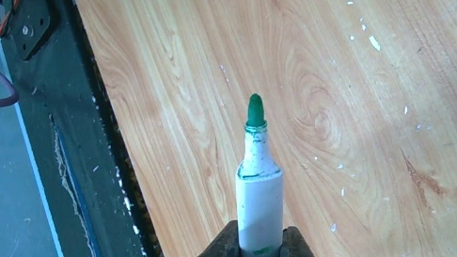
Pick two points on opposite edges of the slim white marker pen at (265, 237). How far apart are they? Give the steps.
True size ≈ 1.2 cm
Opposite edges: (239, 237), (281, 237)
Apparent size = 281 - 239 = 42 px
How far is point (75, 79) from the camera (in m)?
0.360
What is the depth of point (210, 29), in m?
0.268
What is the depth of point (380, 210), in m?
0.211
